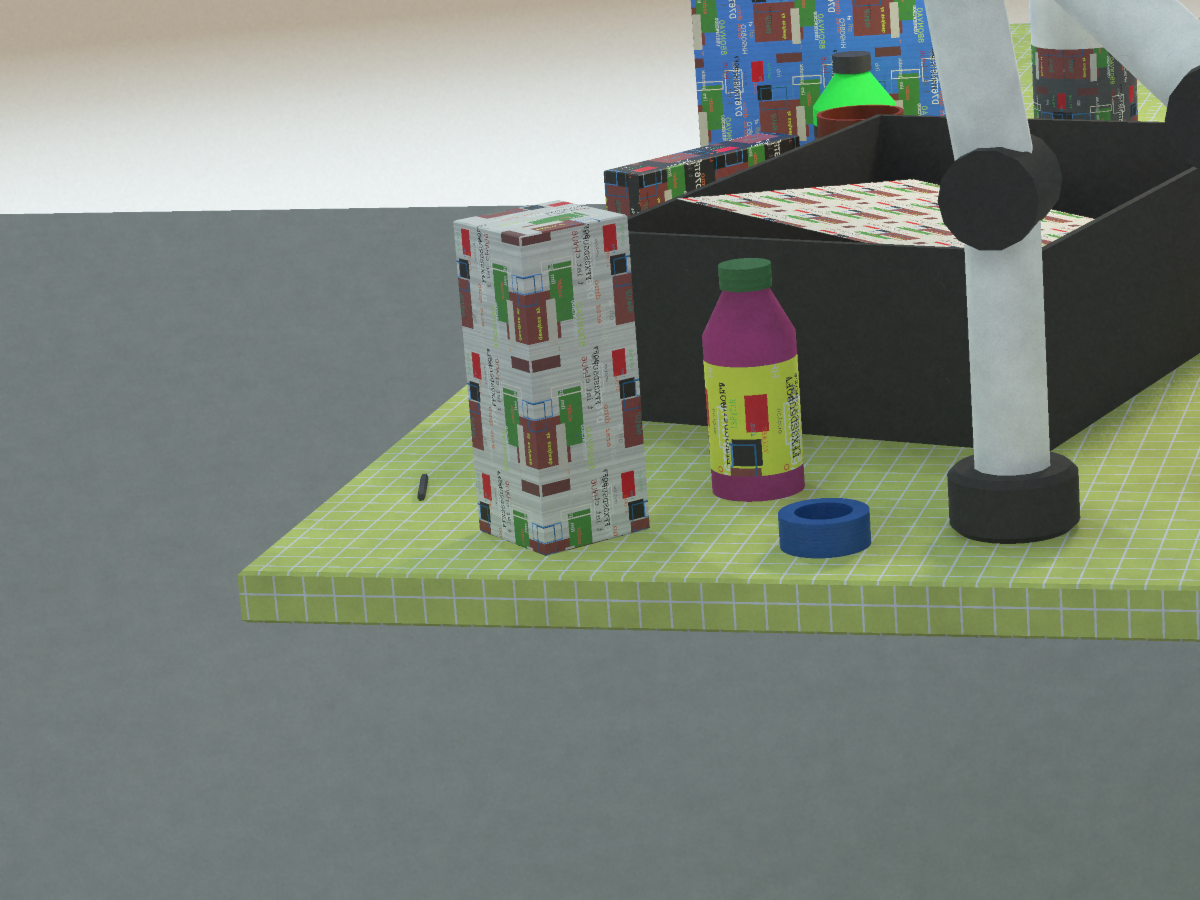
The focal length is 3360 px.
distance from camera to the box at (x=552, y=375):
1.82 metres
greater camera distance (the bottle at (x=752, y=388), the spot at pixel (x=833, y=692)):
The spot at pixel (x=833, y=692)
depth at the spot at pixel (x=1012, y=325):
1.78 metres
